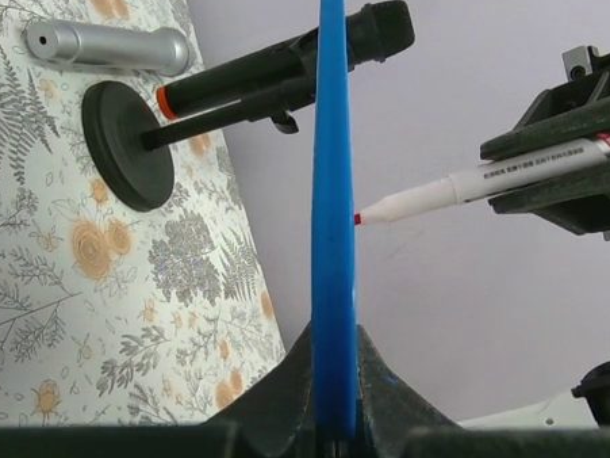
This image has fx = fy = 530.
### Camera-to-spot at <211, 6> range? Answer in a sentence.
I'd say 80.7 cm.

### Camera distance of the spot at <171, 16>? Tell me briefly.
69.3 cm, roughly.

### What's the camera's distance to the spot at <45, 12>? Answer in a sentence.
It's 43.3 cm away.

